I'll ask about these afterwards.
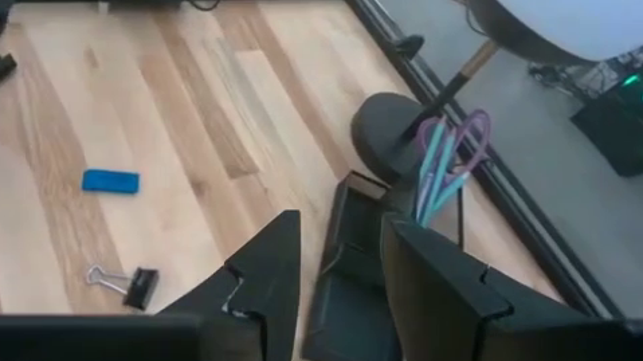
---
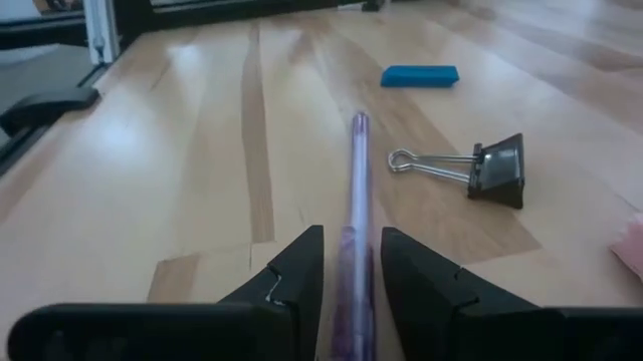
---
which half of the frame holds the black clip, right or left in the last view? Right
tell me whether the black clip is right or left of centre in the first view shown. Left
